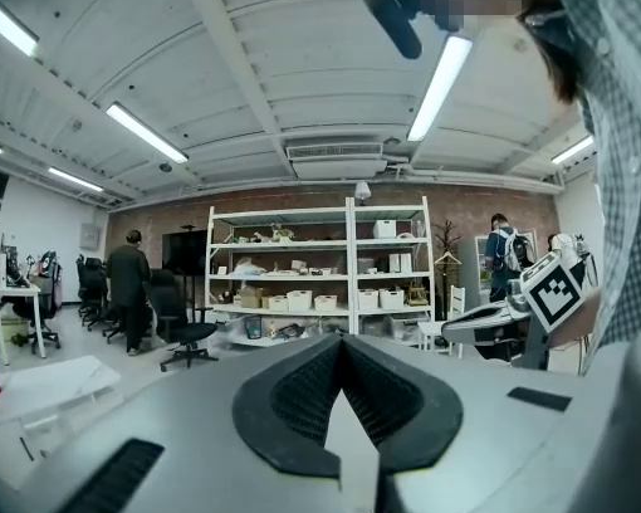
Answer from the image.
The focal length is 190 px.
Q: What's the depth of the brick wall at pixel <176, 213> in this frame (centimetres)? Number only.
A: 333.0
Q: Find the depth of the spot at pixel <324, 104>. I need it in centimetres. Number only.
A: 173.0
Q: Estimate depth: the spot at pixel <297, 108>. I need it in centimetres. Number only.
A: 179.0
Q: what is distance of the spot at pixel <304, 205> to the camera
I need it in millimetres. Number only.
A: 2980
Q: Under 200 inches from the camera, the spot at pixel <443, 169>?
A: yes
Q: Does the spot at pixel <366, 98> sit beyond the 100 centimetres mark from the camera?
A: yes
